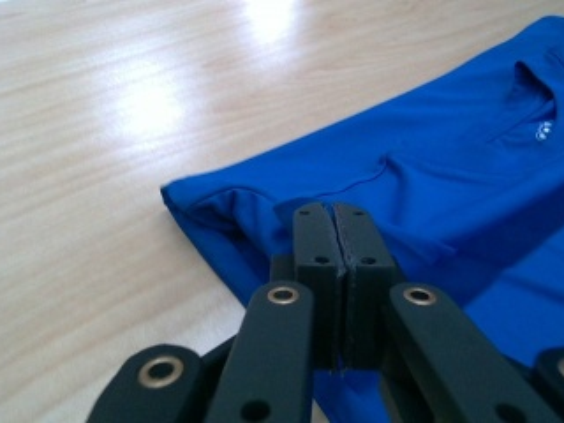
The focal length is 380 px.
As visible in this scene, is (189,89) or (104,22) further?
(104,22)

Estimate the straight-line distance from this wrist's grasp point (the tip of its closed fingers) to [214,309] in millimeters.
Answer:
72

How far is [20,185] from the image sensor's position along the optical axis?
0.680 feet

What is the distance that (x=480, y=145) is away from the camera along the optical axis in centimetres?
21.7

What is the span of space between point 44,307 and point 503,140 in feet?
0.816

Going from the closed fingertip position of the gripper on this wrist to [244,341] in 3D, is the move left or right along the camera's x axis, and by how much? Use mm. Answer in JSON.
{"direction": "left", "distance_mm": 20}

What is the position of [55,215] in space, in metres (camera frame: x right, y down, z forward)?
(-0.112, 0.002, 0.194)

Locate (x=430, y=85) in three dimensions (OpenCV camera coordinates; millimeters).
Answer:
(104, -88, 261)

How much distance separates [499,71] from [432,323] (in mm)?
268

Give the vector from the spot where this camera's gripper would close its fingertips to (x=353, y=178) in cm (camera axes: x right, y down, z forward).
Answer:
(2.4, -2.5, 8.8)

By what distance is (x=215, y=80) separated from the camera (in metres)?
0.277

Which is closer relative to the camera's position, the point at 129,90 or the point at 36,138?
the point at 36,138

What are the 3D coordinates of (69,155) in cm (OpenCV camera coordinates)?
(-12.1, -3.2, 22.3)

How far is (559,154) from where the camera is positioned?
0.204 m

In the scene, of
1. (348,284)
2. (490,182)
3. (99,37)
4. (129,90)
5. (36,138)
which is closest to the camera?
(348,284)

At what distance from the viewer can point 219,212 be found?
0.180 metres

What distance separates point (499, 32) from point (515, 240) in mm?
247

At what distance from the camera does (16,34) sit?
320 mm

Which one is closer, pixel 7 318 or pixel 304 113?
pixel 7 318

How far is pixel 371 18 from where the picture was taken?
1.143 feet

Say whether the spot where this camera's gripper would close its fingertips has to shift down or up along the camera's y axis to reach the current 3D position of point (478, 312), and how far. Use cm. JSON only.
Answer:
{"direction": "down", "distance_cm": 3.6}

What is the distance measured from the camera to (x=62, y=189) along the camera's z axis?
0.674 feet

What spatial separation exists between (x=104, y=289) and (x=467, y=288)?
0.521 feet

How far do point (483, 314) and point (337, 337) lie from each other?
0.109 meters

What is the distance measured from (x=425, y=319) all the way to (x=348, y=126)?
0.177 meters

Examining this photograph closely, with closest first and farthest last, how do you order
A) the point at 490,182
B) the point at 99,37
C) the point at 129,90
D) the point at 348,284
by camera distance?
1. the point at 348,284
2. the point at 490,182
3. the point at 129,90
4. the point at 99,37

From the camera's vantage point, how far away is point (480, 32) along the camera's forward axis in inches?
13.18
